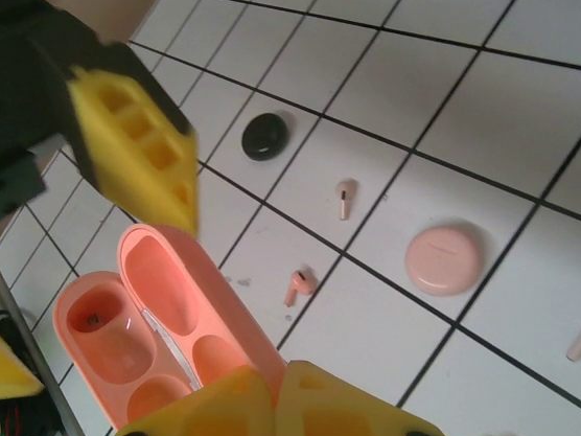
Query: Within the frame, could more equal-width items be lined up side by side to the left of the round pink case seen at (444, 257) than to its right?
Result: yes
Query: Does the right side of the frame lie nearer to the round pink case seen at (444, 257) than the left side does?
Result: yes
